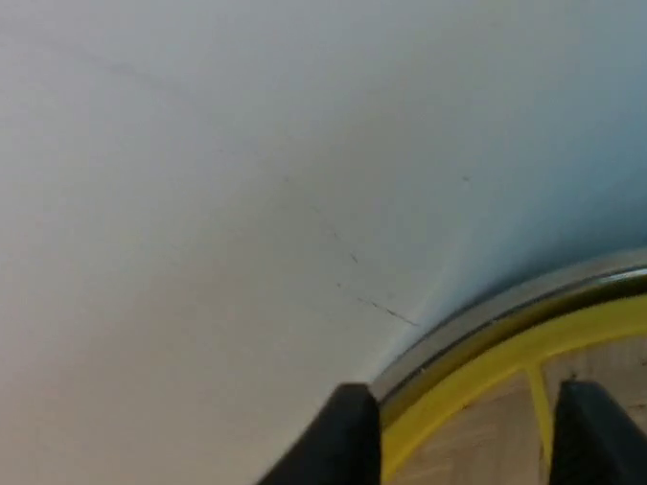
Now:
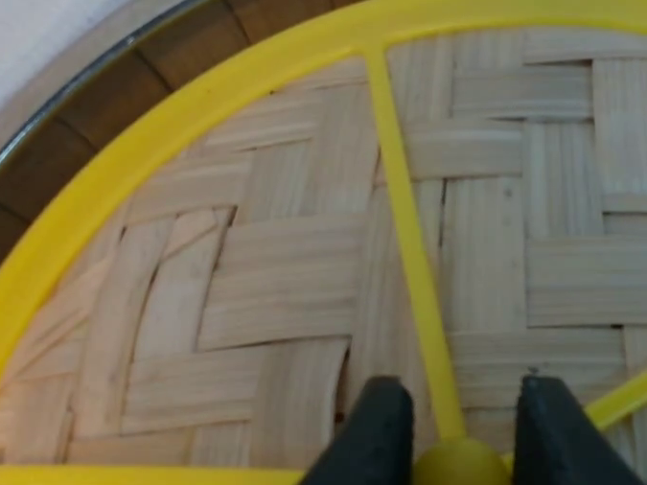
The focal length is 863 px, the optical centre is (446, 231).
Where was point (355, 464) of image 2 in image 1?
on the gripper
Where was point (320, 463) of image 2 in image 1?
on the gripper
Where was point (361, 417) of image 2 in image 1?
on the gripper
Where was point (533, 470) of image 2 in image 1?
on the gripper
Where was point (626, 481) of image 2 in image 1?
on the gripper
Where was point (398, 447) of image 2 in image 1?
on the gripper
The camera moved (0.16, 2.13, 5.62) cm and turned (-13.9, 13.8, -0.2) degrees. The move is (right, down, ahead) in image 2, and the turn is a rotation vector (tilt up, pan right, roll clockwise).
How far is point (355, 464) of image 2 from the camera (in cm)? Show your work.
In image 1: it moves with the camera, so can't triangulate
Depth ≈ 9.1 cm
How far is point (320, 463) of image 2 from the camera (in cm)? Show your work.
In image 1: it moves with the camera, so can't triangulate
Depth ≈ 9.2 cm
